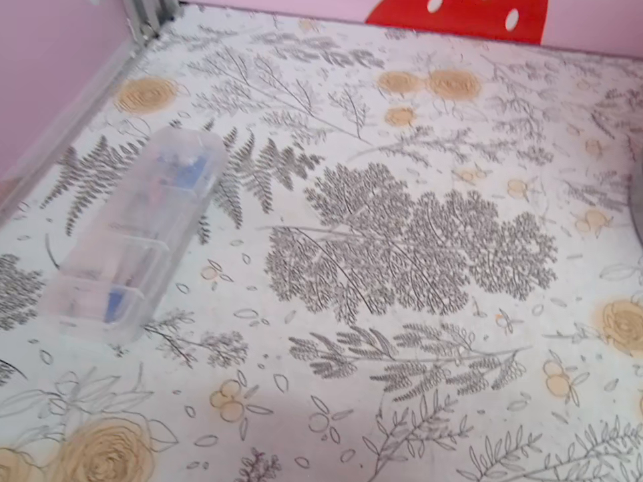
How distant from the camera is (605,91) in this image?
316mm

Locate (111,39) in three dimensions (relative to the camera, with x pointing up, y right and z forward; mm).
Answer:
(159, -175, 435)

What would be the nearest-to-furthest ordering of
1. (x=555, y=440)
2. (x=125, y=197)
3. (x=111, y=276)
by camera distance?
(x=555, y=440), (x=111, y=276), (x=125, y=197)

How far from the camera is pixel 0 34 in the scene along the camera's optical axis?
0.341 meters

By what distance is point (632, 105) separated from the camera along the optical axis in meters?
0.304

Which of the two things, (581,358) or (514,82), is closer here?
(581,358)

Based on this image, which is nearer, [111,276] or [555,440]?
[555,440]

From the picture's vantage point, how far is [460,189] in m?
0.264

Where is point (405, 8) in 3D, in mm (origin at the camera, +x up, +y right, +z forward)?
(190, 78, 411)

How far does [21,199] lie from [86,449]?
15.9 centimetres

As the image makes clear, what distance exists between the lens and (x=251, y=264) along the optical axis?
241 mm

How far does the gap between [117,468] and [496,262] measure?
19.2cm

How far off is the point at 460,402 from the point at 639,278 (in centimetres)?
12.1

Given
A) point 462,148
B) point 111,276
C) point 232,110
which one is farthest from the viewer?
point 232,110

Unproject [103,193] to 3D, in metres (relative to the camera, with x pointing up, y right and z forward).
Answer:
(0.023, -0.121, 0.281)

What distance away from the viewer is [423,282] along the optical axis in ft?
0.733

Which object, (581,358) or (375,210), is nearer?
(581,358)

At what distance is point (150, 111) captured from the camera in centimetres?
33.0

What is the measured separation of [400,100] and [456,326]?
0.572ft

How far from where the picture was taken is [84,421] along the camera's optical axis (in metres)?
0.195

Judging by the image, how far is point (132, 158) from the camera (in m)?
0.300

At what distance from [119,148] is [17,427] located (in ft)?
0.543

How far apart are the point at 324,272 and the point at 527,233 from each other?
0.115m
